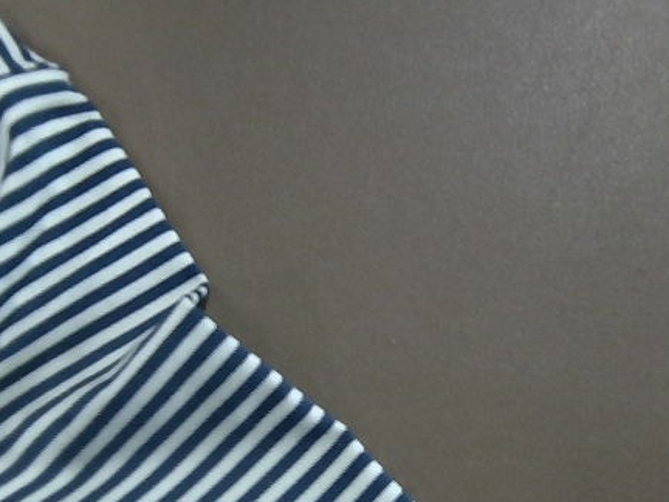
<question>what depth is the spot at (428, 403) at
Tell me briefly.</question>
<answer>It's about 16.2 centimetres away.</answer>
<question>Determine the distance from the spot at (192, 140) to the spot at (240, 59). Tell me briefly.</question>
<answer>That's roughly 2.3 centimetres.</answer>
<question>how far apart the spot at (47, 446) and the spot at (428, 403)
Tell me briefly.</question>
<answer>It's about 8.9 centimetres.</answer>
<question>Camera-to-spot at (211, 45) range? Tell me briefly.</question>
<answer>Roughly 18.5 centimetres.</answer>
